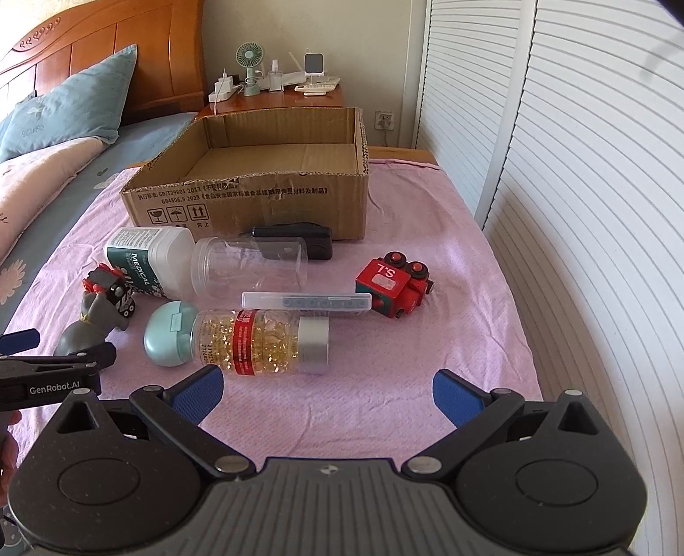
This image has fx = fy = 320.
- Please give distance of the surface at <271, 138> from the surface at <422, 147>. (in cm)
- approximately 94.4 cm
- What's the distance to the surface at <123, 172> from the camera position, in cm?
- approximately 48.8 cm
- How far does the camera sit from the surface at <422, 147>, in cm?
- approximately 125.3 cm
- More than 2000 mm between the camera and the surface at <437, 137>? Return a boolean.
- false
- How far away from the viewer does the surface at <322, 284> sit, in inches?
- approximately 11.5 in
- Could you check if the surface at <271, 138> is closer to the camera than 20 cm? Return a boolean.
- false
